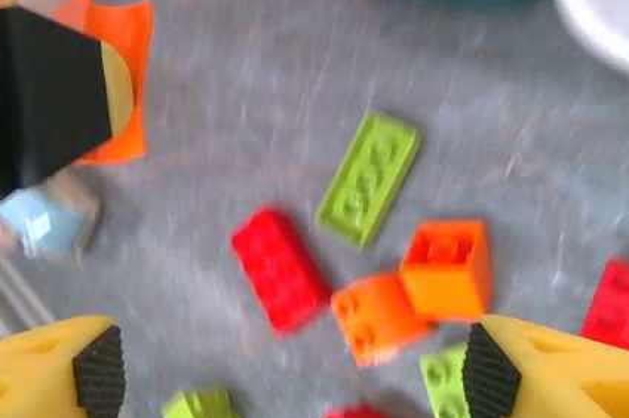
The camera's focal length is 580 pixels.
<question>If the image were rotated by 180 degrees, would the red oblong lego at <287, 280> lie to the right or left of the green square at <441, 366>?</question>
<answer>Right</answer>
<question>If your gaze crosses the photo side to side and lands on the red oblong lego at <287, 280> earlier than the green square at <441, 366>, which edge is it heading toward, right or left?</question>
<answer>Right</answer>
